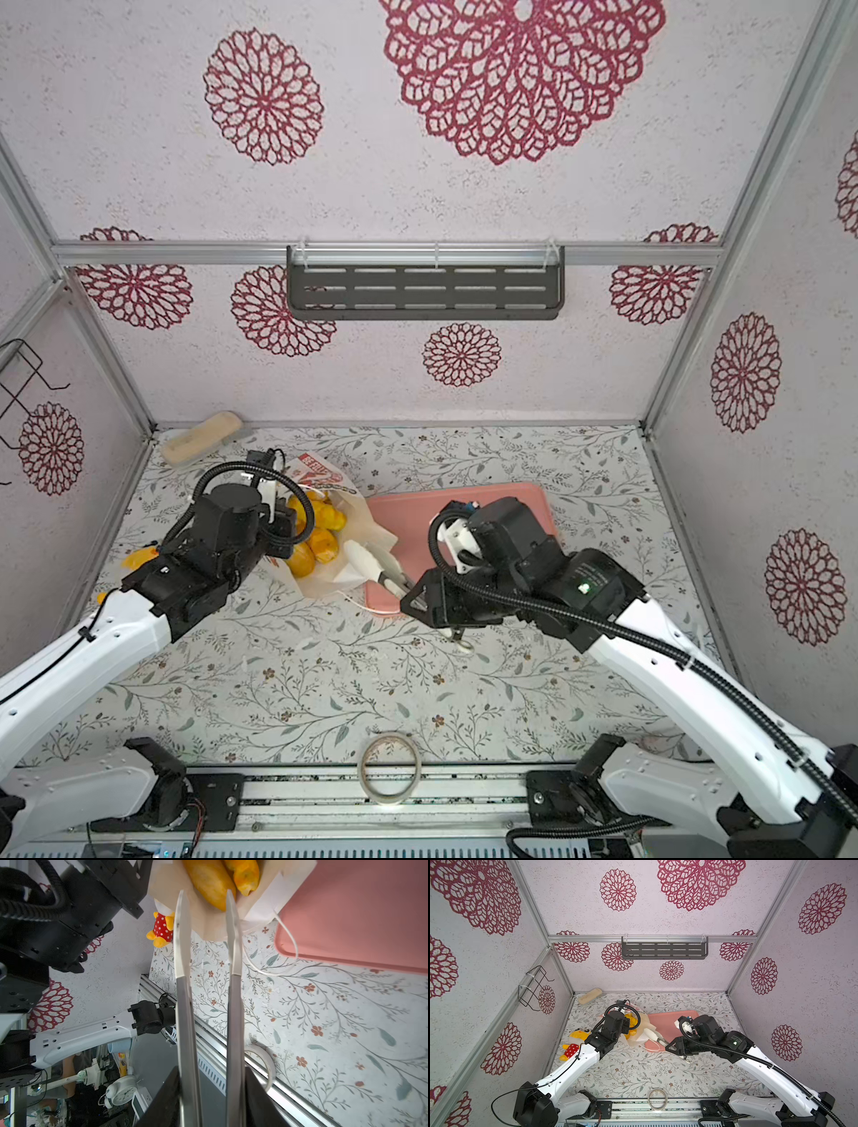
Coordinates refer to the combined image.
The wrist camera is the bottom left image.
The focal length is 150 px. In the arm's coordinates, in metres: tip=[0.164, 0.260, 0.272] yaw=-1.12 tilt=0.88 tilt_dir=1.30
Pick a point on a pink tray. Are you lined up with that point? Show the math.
Pink tray: pixel (359, 918)
Going straight down, the gripper lands at: (301, 1024)
Error right in the image ~ 0.086 m
Error up in the image ~ 0.164 m
Image right, in the arm's axes = (cos(yaw), sin(yaw)) = (cos(-1.12), sin(-1.12)) = (0.436, -0.900)
Image up, in the arm's axes = (-sin(yaw), cos(yaw)) = (0.900, 0.436)
Move = error right * image right + error up * image up = 0.086 * (0.436, -0.900) + 0.164 * (0.900, 0.436) = (0.185, -0.006) m
New position = tip + move = (0.164, 0.260) + (0.185, -0.006) = (0.349, 0.254) m
Length of the move = sqrt(0.185**2 + (-0.006)**2) = 0.185 m
Lined up (within 0.02 m)? 0.185 >= 0.02, so no
